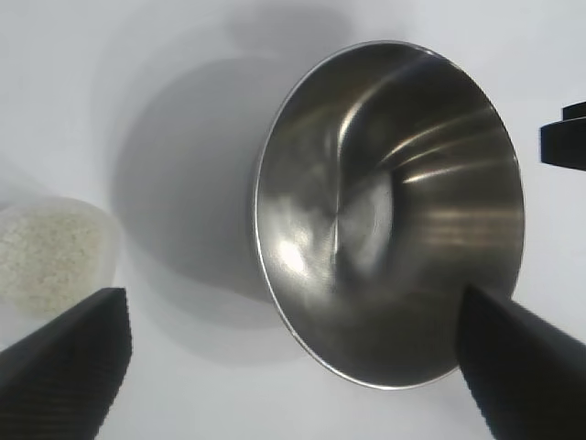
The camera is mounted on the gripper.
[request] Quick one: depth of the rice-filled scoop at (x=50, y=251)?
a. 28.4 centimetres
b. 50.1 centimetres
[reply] a. 28.4 centimetres
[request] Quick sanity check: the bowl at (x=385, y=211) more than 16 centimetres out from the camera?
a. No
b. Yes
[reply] b. Yes
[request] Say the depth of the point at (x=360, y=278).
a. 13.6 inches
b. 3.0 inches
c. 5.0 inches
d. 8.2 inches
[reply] a. 13.6 inches
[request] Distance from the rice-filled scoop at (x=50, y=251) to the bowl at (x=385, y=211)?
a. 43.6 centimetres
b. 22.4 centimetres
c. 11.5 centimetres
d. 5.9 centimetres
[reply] b. 22.4 centimetres
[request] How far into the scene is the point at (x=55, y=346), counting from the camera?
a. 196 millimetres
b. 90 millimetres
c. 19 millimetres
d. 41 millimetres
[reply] b. 90 millimetres
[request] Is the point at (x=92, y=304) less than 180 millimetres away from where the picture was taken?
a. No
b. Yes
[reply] b. Yes
